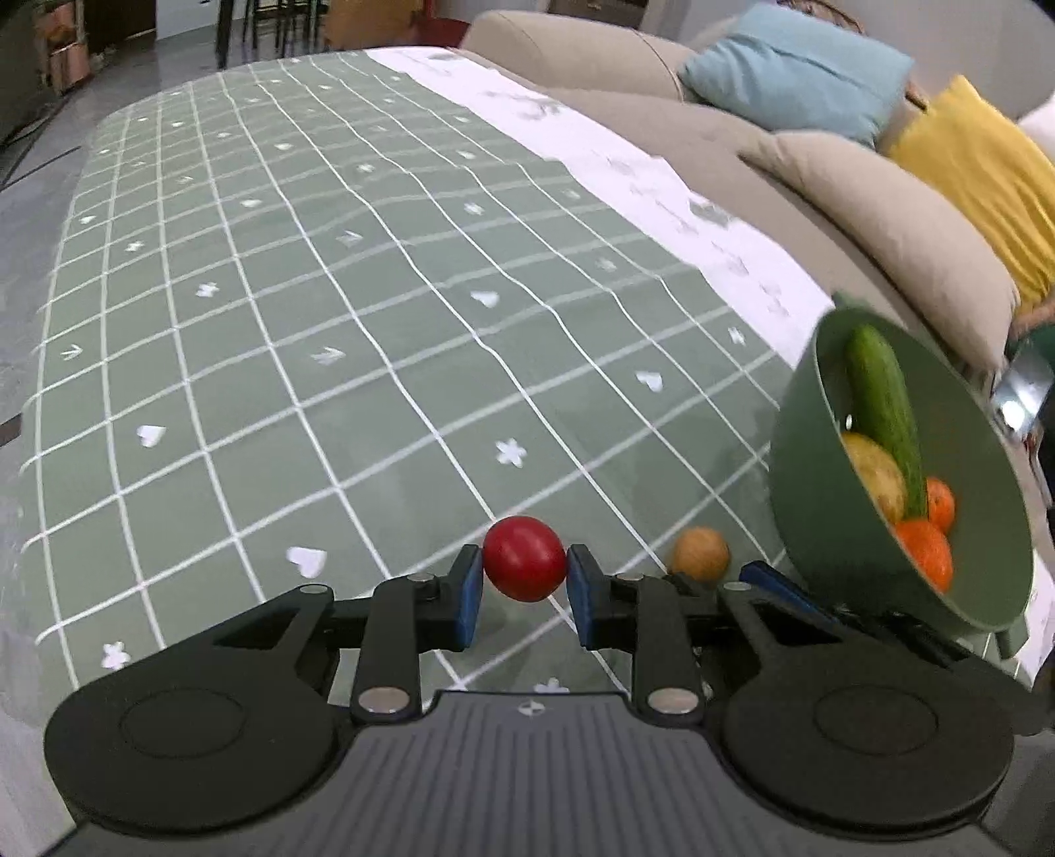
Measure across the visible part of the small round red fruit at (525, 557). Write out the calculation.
Real span ~ 2.7 cm
Endpoints: (525, 516), (525, 602)
Span in pixels = 602 - 516 = 86 px
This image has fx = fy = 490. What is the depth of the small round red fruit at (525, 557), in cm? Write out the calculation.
Distance = focal length * real span / span in pixels = 490 * 2.7 / 86 = 15.4 cm
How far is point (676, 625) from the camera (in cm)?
8.4
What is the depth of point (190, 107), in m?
0.402
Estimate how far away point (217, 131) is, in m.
0.364
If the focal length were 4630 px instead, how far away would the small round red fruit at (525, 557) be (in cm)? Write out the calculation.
Distance = focal length * real span / span in pixels = 4630 * 2.7 / 86 = 145.4 cm
